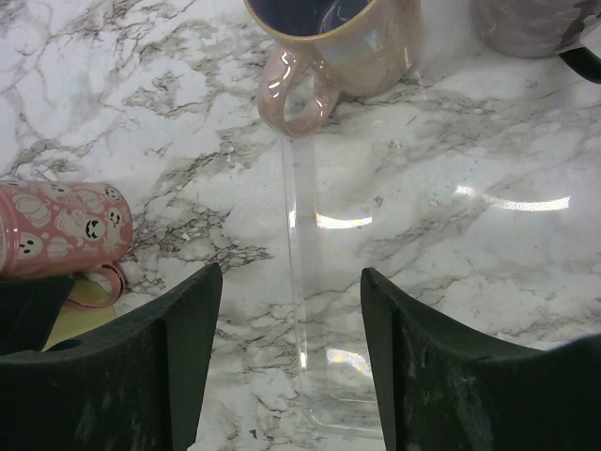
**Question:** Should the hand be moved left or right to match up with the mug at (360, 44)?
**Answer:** Looks like right.

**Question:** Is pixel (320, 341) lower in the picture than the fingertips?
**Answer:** Yes.

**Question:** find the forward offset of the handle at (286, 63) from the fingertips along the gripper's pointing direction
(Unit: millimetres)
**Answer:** Estimated 116 mm.

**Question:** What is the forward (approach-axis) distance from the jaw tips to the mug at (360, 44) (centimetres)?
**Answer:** 11.5 cm.

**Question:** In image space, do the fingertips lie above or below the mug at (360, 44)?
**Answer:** The fingertips appear below the mug at (360, 44) in the image.

